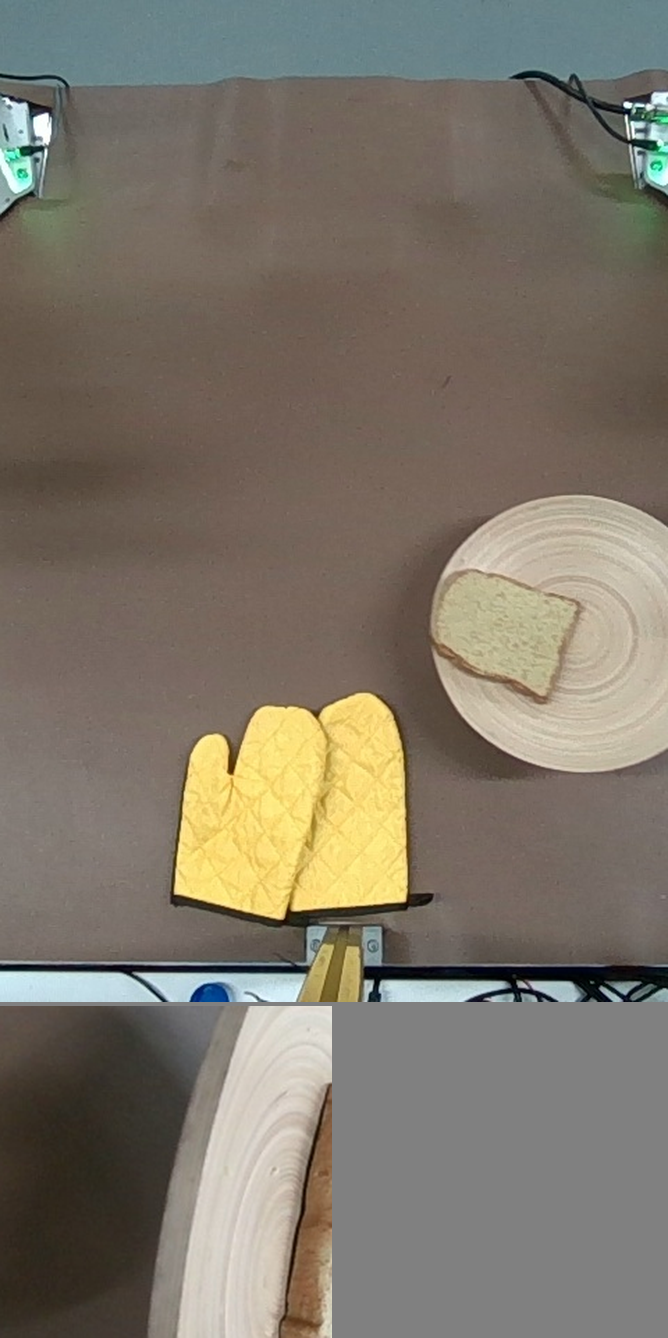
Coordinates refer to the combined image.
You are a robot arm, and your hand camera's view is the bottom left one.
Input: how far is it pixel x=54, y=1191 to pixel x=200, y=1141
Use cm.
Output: approx 15 cm
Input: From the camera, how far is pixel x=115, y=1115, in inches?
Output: The depth is 13 in.
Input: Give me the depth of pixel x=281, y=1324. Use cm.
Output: The camera is 27 cm from pixel x=281, y=1324.
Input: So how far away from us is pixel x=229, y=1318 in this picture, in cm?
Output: Maybe 23 cm.
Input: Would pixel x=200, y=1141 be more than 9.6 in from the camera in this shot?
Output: No
